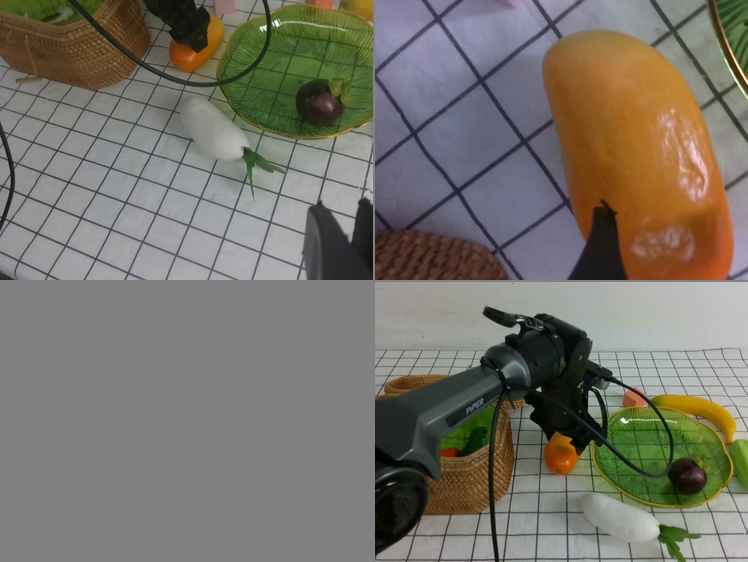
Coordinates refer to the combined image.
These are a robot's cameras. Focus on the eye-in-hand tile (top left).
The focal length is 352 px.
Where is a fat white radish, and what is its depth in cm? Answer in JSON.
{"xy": [214, 130], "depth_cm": 45.7}
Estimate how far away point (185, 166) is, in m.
0.494
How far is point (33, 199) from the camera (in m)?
0.505
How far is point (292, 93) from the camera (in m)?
0.531
